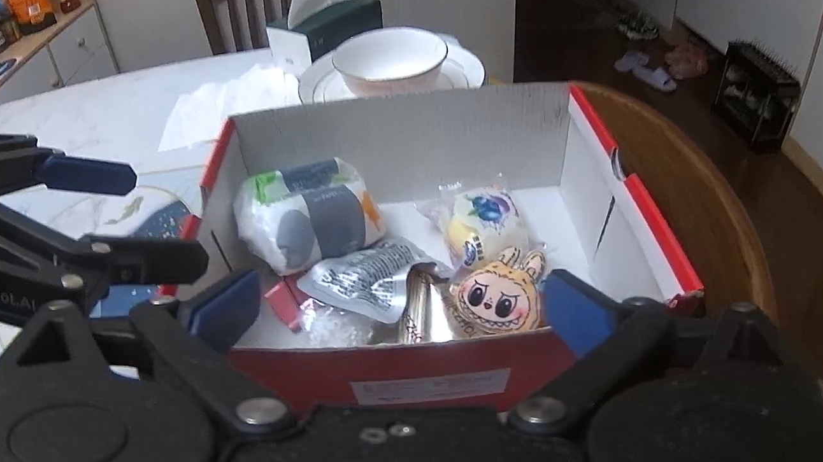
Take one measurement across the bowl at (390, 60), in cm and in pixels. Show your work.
True size ≈ 11.4 cm
Edge pixels: (334, 65), (446, 57)
Size in the image = √((446 - 334)² + (65 - 57)²) = 112 px
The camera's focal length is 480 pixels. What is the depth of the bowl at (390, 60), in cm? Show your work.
Distance = focal length × true size / size in the image = 480 × 11.4 / 112 = 48.9 cm
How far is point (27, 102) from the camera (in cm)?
71.9
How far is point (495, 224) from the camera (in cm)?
33.4
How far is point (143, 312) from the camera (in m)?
0.08
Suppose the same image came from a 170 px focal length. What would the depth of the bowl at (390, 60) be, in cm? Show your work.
Distance = focal length × true size / size in the image = 170 × 11.4 / 112 = 17.3 cm
